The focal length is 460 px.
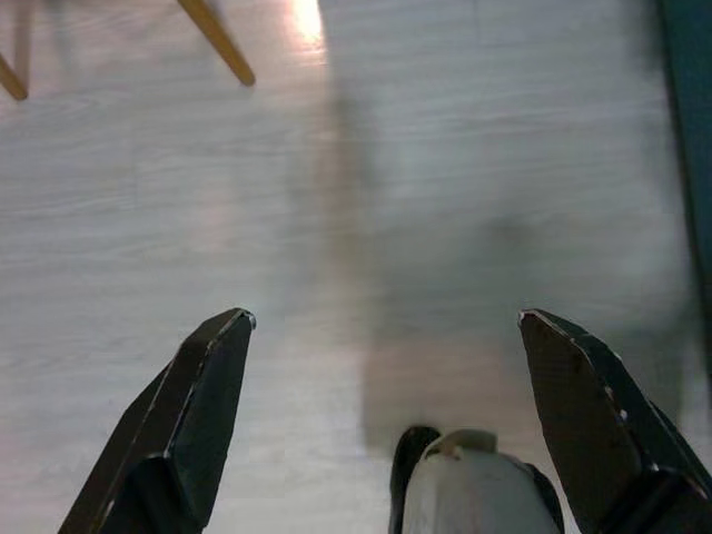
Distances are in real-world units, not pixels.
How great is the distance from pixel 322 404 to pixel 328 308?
0.13m

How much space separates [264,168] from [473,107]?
0.988 feet

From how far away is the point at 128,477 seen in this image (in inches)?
2.48

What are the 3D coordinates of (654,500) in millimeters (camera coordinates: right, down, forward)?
(43, 34, 66)

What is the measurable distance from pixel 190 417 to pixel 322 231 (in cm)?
55.2

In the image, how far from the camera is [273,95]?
2.114 ft

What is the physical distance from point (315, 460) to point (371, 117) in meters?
0.47

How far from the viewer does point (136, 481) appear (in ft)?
0.21

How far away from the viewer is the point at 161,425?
0.07 m

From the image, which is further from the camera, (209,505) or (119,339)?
(119,339)

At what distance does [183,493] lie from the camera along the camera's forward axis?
0.07 metres

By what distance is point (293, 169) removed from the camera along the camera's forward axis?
632mm

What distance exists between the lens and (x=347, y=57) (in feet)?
2.10

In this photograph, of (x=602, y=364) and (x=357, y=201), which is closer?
(x=602, y=364)

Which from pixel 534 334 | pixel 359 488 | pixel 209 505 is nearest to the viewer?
pixel 209 505

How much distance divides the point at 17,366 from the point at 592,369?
757 mm

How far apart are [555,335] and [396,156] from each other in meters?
0.55

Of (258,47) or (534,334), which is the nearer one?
(534,334)

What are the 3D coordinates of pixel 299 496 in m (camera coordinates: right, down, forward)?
(-0.075, 0.300, 0.584)

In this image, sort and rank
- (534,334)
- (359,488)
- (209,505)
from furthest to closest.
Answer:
(359,488) > (534,334) > (209,505)

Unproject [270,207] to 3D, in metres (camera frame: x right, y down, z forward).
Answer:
(-0.121, -0.080, 0.630)

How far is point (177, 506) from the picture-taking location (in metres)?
0.07

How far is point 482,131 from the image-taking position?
0.62 metres
